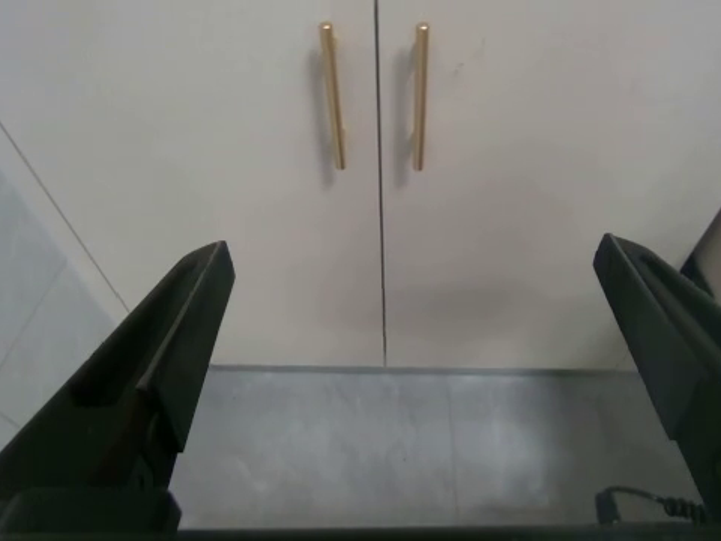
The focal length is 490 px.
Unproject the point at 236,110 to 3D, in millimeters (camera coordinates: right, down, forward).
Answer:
(-118, -152, 476)

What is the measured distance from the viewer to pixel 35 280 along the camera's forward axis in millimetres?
592

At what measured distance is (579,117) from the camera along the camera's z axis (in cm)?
47.2

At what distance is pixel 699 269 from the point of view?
0.628 metres

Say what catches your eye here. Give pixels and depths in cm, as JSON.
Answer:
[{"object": "cabinet doors", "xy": [382, 181], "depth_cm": 53.7}]

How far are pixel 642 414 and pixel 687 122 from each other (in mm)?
588

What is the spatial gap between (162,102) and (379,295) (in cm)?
35.6

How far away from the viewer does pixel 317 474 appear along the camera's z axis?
0.801 metres

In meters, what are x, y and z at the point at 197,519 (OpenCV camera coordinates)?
(-0.251, 0.384, 0.763)

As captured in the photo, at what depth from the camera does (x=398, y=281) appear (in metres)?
0.662

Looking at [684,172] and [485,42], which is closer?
[485,42]

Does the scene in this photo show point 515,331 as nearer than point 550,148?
No

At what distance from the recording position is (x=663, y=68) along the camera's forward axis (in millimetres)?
432

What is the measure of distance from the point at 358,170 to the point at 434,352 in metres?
0.379

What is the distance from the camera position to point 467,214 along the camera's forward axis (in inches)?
22.48

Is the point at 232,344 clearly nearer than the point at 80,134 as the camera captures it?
No

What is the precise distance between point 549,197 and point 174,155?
0.407 metres

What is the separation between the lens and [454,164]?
1.697 ft
